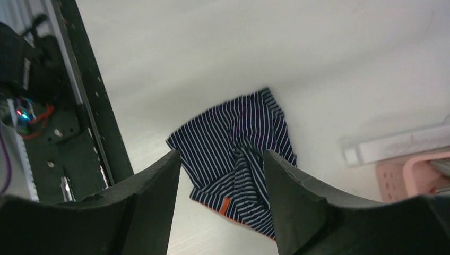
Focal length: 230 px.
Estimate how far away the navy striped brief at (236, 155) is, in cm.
33.8
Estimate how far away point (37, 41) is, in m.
0.41
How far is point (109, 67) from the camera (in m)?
0.40
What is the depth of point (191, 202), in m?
0.35
